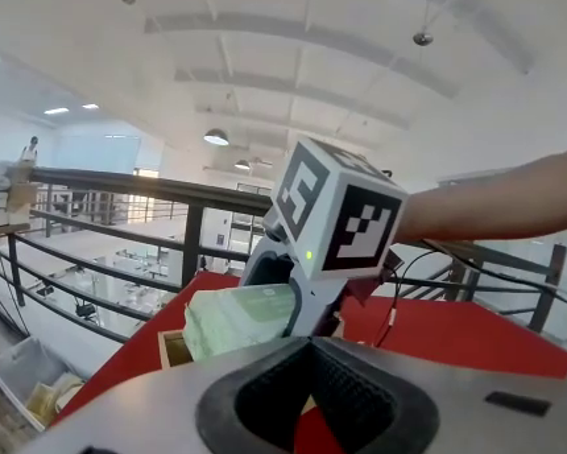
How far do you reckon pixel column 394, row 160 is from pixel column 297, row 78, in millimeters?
3067 mm.
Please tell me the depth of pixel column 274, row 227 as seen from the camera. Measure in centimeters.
16.9 cm.
